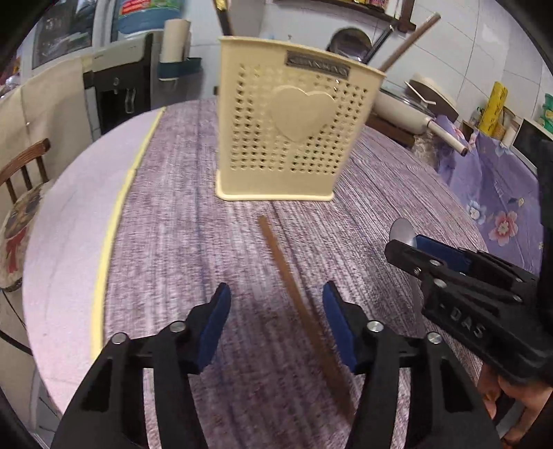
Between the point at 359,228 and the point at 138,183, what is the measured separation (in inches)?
10.06

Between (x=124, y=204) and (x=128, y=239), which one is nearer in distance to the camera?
(x=128, y=239)

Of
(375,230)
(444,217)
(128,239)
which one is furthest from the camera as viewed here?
(444,217)

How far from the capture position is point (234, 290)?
14.7cm

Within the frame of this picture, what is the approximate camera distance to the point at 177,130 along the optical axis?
30.8 centimetres

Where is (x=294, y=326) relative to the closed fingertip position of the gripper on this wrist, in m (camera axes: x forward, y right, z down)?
(0.005, 0.013, 0.030)

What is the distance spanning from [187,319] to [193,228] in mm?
110

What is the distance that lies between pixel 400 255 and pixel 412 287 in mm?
74

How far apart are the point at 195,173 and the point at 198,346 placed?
20.9 cm

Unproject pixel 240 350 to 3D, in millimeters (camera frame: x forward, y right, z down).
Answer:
(118, -24, 76)

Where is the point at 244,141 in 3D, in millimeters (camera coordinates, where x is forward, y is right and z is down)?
(166, -27, -77)

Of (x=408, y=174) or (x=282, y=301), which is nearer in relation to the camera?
(x=282, y=301)

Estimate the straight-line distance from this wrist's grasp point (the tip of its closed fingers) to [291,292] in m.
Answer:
0.028

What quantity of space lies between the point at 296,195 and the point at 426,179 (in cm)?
34.2

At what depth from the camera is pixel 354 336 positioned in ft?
0.237

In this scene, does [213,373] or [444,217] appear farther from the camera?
[444,217]

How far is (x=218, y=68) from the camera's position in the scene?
2.086ft

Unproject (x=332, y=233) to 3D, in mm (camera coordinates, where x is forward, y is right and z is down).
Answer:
(203, 54, 1)

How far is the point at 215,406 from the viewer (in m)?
0.090

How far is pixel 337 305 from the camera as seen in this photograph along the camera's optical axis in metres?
0.094

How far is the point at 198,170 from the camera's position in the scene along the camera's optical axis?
9.30 inches

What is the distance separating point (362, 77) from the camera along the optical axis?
5.05 inches

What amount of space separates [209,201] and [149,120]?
30.5 centimetres

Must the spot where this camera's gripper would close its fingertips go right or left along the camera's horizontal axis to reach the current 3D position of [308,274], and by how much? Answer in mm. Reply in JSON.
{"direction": "right", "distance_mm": 25}

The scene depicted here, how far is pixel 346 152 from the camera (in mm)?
191

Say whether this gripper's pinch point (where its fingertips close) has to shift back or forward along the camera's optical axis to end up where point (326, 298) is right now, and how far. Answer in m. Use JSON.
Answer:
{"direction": "back", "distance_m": 0.021}

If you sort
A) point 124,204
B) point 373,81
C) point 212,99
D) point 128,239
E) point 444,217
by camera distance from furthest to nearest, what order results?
point 212,99, point 444,217, point 124,204, point 128,239, point 373,81
